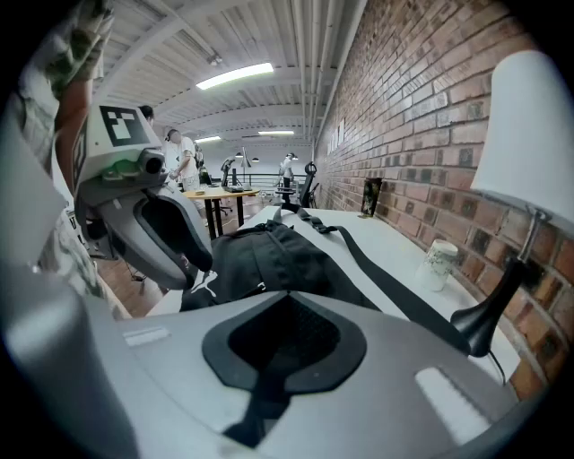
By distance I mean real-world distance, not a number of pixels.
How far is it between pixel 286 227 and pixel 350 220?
1.222ft

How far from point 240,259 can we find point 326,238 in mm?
260

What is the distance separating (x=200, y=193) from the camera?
3.873 feet

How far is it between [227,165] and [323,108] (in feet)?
8.615

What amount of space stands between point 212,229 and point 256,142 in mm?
4067

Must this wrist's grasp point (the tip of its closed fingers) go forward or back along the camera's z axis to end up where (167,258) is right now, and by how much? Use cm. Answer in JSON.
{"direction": "back", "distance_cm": 2.3}

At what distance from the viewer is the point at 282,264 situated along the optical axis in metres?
0.198

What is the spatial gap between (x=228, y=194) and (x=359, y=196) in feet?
3.643

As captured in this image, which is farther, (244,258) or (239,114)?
(239,114)

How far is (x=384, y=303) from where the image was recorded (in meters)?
0.172

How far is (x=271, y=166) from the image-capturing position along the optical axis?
14.622 feet

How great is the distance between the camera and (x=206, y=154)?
4382mm

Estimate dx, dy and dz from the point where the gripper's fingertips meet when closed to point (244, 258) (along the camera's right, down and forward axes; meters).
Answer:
(-0.066, 0.000, 0.107)

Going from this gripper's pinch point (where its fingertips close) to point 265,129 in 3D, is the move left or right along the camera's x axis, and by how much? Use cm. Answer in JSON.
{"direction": "left", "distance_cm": 78.0}

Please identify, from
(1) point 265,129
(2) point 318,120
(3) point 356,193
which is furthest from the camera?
(1) point 265,129

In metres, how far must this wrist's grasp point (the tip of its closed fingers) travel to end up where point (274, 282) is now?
0.063

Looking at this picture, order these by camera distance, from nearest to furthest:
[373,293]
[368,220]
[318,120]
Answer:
[373,293]
[368,220]
[318,120]

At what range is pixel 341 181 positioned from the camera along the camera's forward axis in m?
1.384

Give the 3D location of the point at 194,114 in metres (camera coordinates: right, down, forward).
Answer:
(-2.967, -3.535, 2.988)

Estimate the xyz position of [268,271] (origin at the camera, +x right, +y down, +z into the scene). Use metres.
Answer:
(-0.028, 0.062, 0.183)

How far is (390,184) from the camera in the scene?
0.517 metres

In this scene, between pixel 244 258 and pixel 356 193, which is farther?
pixel 356 193

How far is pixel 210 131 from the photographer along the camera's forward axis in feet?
12.667

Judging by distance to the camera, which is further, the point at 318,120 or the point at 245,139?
the point at 245,139

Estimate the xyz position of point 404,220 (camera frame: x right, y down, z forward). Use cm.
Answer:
(44.0, -2.5, 42.5)

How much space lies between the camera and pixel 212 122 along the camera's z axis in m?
3.352

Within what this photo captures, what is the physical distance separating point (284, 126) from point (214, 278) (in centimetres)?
496.8
